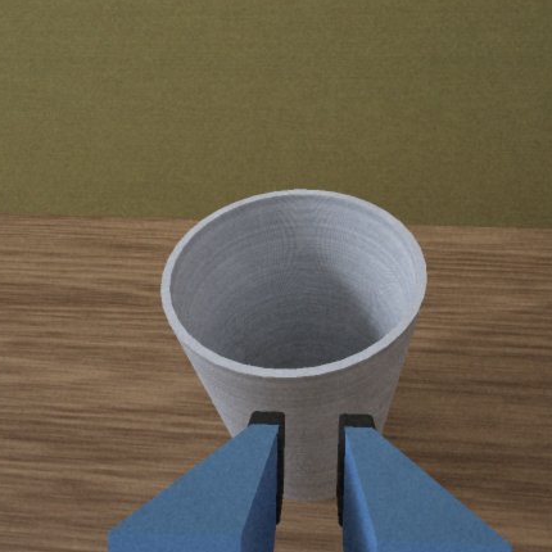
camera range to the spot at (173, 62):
0.609 metres
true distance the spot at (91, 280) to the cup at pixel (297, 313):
0.162 metres
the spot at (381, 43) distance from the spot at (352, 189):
0.171 metres
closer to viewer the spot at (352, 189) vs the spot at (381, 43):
the spot at (381, 43)
